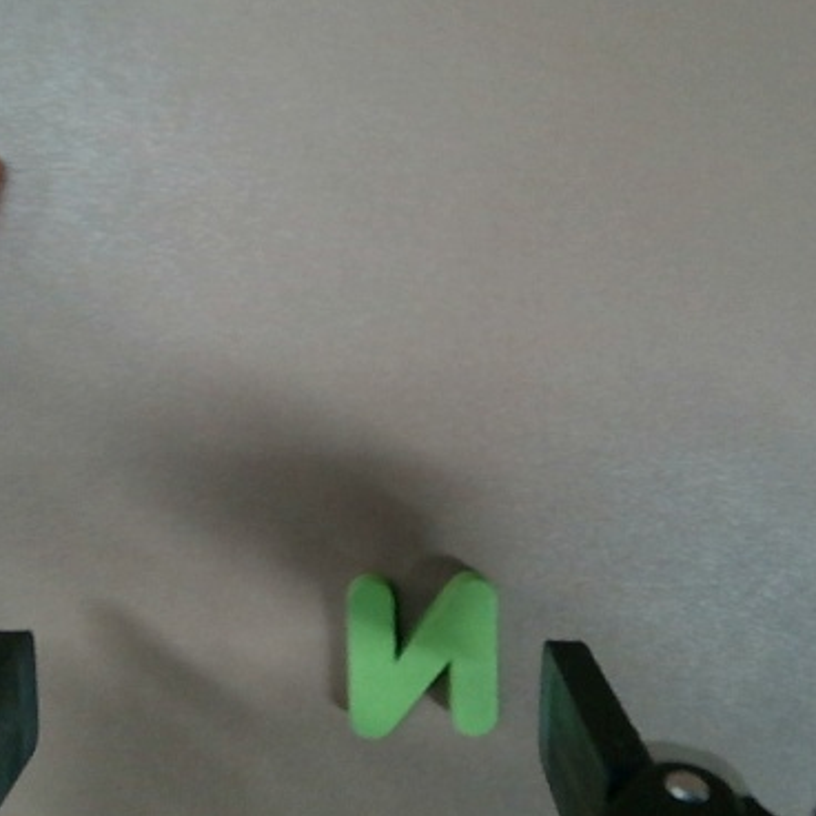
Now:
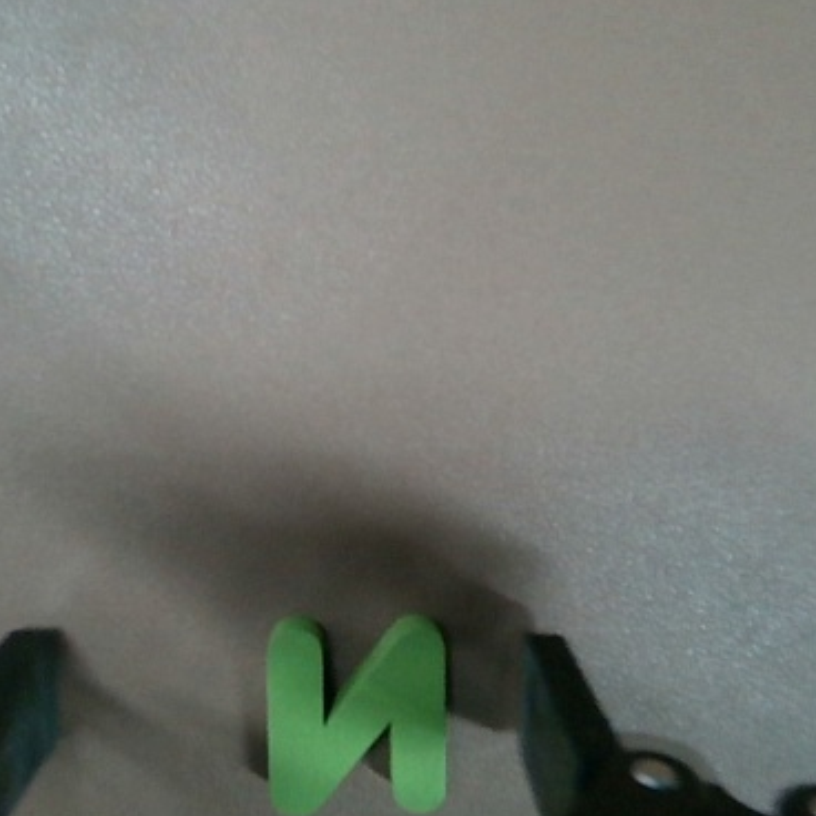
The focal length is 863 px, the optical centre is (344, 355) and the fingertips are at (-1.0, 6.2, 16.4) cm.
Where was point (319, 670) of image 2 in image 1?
[390, 615]
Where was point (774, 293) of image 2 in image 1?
[775, 298]
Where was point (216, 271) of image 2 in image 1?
[300, 284]
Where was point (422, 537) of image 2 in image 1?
[475, 507]
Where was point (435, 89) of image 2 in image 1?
[482, 127]
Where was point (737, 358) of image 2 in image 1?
[742, 353]
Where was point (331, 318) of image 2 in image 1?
[397, 322]
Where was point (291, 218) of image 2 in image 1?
[363, 238]
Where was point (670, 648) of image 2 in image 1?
[685, 600]
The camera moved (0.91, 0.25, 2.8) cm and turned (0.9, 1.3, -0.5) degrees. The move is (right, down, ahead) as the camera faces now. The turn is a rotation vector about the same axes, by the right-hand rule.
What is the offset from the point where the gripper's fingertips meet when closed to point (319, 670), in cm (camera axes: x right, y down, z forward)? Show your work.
Same point in image 1: (390, 615)
Lens distortion: small
With the camera's turn undone = (390, 615) rotated by (-0.9, -1.3, 0.5) degrees = (368, 630)
Disparity in x = 368 - 319 = 49 px
Pixels from centre = 368 - 344 = 24 px
Depth = (focal length · move right - pixels from centre · move ahead) / disparity = (863 · 0.91 - 24 · 2.8) / 49 = (785.33 - 67.2) / 49 = 718.13 / 49 = 14.7 cm
Right of the camera = (x - centre x) · depth / focal length = (319 - 344) · 14.7 / 863 = -0.4 cm
Down from the camera = (y - centre y) · depth / focal length = (670 - 355) · 14.7 / 863 = 5.4 cm
Offset = (right, down, depth) - fingertips = (-0.4, 5.4, 14.7) - (-1.0, 6.2, 16.4) = (0.6, -0.8, -1.7) cm
If I closed now, would that point be between the fingertips? yes
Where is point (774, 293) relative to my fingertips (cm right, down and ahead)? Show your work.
Same point in image 1: (775, 298)
Lens distortion: small
With the camera's turn undone = (775, 298) rotated by (-0.9, -1.3, 0.5) degrees = (751, 316)
Disparity in x = 751 - 774 = -23 px
Pixels from centre = 751 - 344 = 407 px
Depth = (focal length · move right - pixels from centre · move ahead) / disparity = (863 · 0.91 - 407 · 2.8) / (-23) = (785.33 - 1139.6) / (-23) = -354.27 / (-23) = 15.4 cm
Right of the camera = (x - centre x) · depth / focal length = (774 - 344) · 15.4 / 863 = 7.7 cm
Down from the camera = (y - centre y) · depth / focal length = (293 - 355) · 15.4 / 863 = -1.1 cm
Offset = (right, down, depth) - fingertips = (7.7, -1.1, 15.4) - (-1.0, 6.2, 16.4) = (8.7, -7.3, -1.0) cm
If I closed now, would that point be between the fingertips? no
